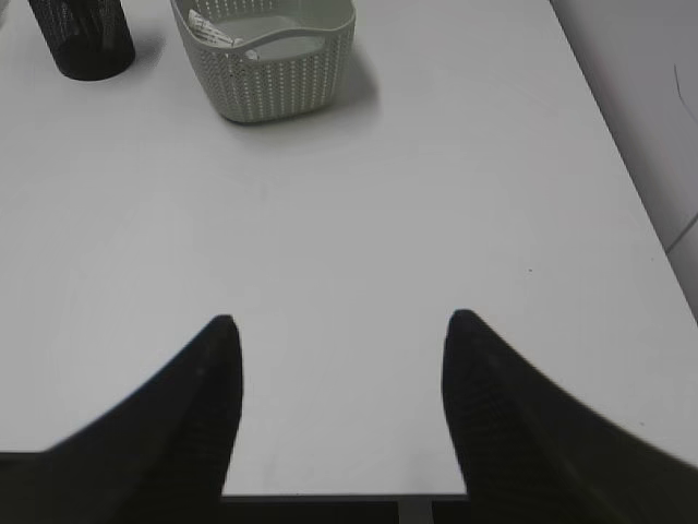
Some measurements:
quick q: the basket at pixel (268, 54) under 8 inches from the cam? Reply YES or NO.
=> NO.
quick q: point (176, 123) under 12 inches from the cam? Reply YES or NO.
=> NO.
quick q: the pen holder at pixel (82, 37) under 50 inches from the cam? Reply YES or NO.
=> YES.
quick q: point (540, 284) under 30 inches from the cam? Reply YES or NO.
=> YES.
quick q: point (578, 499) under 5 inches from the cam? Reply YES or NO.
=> YES.
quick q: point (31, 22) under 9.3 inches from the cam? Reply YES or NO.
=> NO.
